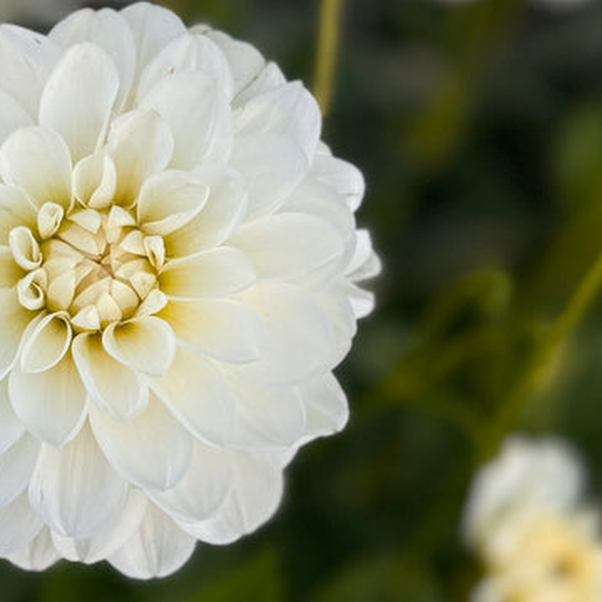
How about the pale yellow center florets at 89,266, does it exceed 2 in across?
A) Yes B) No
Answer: B
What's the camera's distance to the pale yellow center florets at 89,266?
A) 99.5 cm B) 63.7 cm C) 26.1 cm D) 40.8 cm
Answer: D
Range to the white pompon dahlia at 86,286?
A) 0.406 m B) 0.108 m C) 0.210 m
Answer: A
